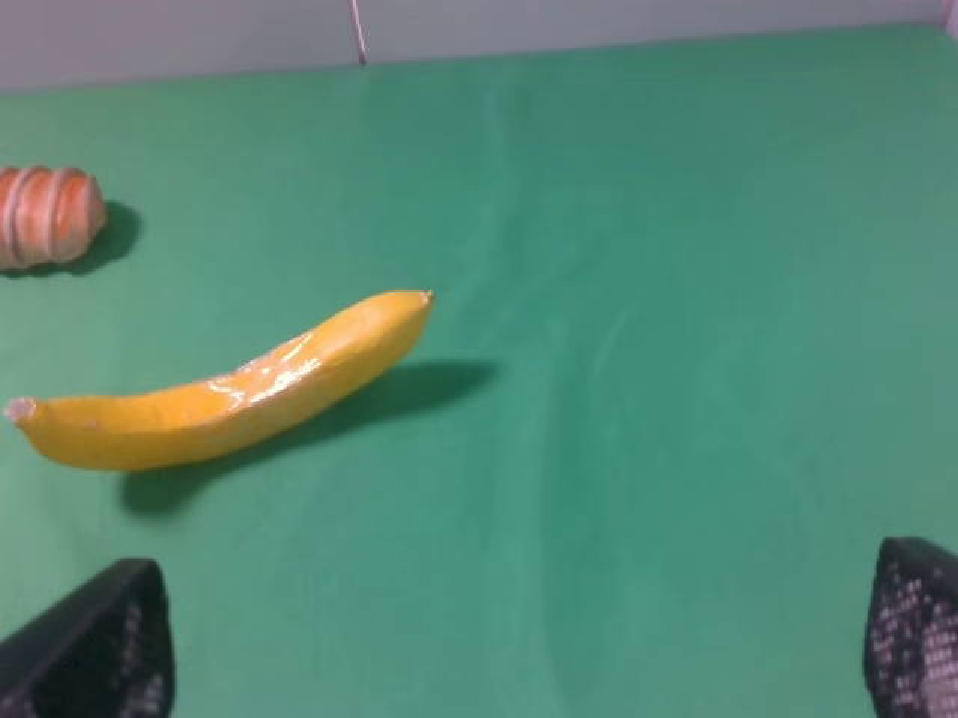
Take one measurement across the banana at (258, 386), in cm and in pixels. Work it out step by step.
True size ~ 16.9 cm
Edge pixels: (37, 451), (416, 341)
Size in pixels = sqrt((416 - 37)**2 + (451 - 341)**2) = 395 px
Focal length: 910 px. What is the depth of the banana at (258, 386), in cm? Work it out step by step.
Distance = focal length * true size / size in pixels = 910 * 16.9 / 395 = 38.9 cm
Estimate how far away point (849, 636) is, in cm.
36.3
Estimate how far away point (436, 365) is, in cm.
46.5
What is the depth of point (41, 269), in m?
0.521
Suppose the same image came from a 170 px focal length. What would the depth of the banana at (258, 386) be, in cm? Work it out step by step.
Distance = focal length * true size / size in pixels = 170 * 16.9 / 395 = 7.3 cm
